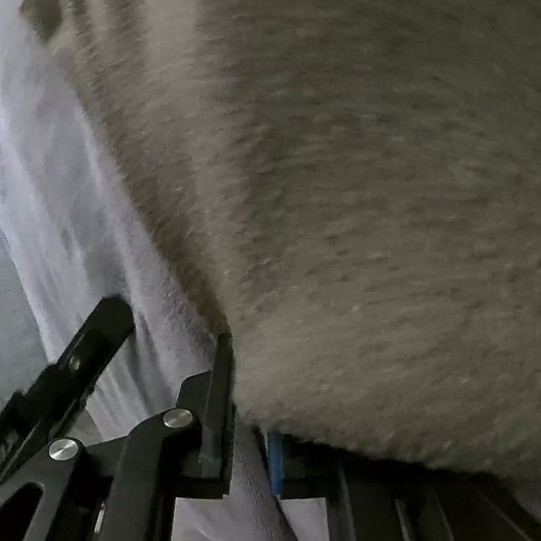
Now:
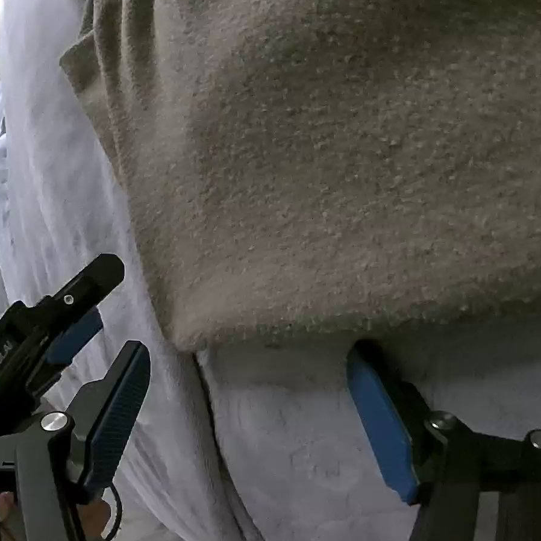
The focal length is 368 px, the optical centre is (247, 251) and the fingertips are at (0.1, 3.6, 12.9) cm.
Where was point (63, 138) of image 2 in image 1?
[37, 107]
